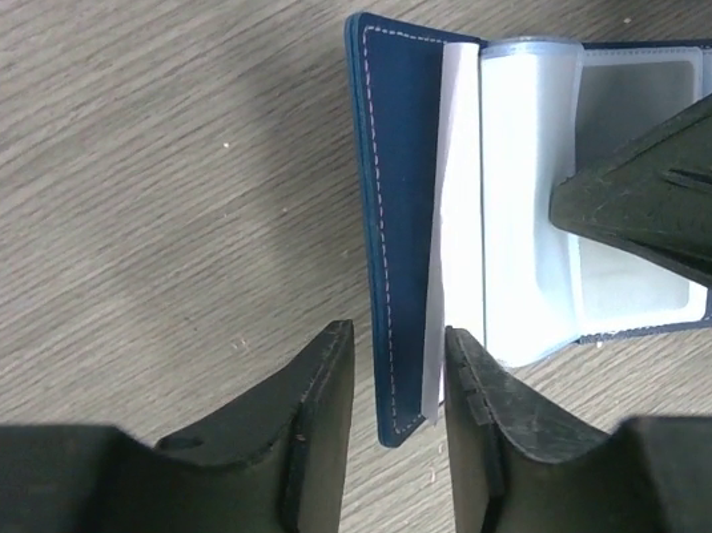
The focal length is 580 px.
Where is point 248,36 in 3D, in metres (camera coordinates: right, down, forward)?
(-0.031, -0.068, 0.173)

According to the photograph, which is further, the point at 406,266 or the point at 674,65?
the point at 674,65

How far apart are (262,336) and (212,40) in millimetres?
92

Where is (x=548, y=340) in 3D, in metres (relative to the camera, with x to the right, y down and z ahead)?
(0.063, 0.024, 0.181)

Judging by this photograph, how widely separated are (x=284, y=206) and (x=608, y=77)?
4.52 inches

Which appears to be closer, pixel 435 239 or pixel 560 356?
pixel 435 239

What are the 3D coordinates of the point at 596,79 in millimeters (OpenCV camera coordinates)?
(80, -62, 183)

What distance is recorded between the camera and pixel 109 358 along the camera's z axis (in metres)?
0.186

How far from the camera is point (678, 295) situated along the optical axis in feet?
0.634

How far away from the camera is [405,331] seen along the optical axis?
155mm

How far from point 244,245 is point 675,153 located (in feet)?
0.413

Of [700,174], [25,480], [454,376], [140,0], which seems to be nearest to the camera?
[25,480]

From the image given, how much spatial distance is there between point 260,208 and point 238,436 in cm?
11.3

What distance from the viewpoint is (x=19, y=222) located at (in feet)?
0.575

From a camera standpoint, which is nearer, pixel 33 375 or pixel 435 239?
pixel 435 239

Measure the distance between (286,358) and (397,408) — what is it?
0.163ft

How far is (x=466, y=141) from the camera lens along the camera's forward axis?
0.150 m

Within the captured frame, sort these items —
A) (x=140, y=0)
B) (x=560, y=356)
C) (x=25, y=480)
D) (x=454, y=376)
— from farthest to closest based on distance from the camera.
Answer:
(x=560, y=356) > (x=140, y=0) > (x=454, y=376) > (x=25, y=480)

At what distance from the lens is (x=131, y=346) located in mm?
186

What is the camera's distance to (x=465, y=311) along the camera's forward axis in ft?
0.525

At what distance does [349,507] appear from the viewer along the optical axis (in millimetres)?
206

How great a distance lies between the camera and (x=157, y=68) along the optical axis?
0.172 m

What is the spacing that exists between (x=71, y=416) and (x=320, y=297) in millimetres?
86
